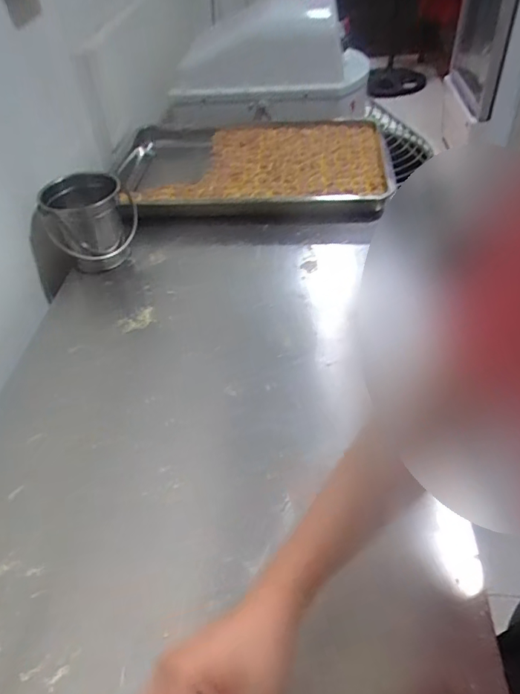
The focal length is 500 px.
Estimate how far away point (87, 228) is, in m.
0.83
